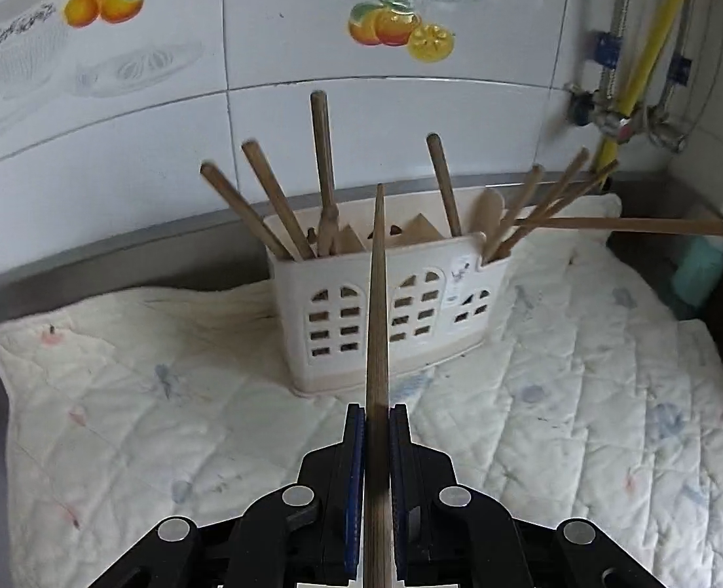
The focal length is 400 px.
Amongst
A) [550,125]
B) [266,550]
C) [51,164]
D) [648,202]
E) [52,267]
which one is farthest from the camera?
[648,202]

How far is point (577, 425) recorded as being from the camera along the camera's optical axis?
30.9 centimetres

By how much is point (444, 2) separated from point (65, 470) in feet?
1.71

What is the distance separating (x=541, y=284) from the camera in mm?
453

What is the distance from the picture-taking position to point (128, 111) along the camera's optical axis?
10.19 inches

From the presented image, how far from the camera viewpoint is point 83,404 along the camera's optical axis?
0.31 metres

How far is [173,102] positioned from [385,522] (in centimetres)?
31.7

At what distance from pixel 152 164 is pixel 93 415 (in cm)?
22.9

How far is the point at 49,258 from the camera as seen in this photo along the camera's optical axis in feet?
0.98

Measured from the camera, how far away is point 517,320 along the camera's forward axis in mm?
408

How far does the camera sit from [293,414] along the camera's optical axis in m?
0.32

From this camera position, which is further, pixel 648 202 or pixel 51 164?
pixel 648 202

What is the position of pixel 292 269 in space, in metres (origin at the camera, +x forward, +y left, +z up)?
(0.245, 0.042, 0.015)

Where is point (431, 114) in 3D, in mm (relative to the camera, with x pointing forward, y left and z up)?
(355, -65, 172)

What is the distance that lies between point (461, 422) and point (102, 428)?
0.32 meters

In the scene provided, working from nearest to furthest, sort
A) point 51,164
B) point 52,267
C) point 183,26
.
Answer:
point 183,26, point 51,164, point 52,267

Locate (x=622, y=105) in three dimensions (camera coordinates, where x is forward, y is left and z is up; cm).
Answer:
(39.5, -32.8, 24.6)

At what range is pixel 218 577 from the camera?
0.208ft

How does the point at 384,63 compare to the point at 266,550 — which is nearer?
the point at 266,550

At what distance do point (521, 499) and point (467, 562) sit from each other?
24.9 cm

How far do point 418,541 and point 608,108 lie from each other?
46.6cm

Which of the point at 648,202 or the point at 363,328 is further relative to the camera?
the point at 648,202

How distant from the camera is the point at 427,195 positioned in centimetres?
32.0
